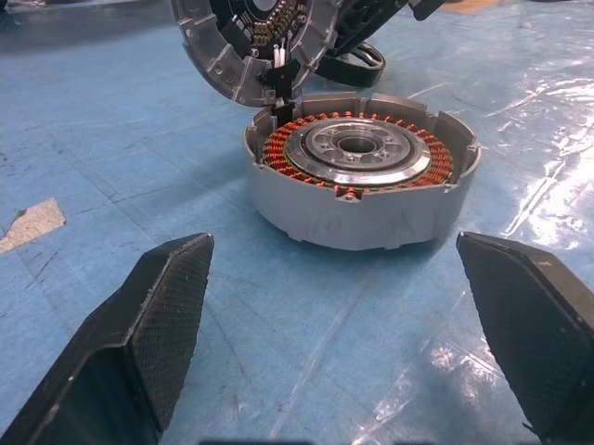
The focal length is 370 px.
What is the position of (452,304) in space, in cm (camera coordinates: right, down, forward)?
(5.1, 2.7, 12.1)

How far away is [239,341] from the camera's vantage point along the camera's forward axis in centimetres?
10.9

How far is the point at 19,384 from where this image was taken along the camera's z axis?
0.322ft

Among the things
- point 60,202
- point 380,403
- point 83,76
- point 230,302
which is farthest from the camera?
point 83,76

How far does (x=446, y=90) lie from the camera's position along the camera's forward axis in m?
0.278

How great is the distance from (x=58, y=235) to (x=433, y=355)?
146 mm

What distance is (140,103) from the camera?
0.833 feet

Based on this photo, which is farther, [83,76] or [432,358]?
[83,76]

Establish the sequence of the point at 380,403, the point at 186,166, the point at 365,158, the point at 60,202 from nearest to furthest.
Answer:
the point at 380,403 → the point at 365,158 → the point at 60,202 → the point at 186,166

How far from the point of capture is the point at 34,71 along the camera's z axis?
0.310 meters

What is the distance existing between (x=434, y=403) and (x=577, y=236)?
106 mm

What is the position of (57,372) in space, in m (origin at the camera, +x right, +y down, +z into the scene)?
(-0.037, 0.023, 0.056)

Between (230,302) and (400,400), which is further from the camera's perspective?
(230,302)

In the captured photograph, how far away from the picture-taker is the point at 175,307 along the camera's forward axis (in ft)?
0.258

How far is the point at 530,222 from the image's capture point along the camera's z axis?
0.157 m

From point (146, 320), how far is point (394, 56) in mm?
349

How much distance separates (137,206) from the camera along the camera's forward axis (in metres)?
0.161

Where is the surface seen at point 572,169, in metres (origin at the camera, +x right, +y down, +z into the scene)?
(0.146, -0.029, 0.192)

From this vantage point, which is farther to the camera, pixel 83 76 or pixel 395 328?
pixel 83 76

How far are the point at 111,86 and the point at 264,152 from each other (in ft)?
0.651

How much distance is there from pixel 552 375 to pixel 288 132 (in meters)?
0.127

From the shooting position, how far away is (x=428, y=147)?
152 mm

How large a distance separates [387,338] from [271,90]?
0.373ft
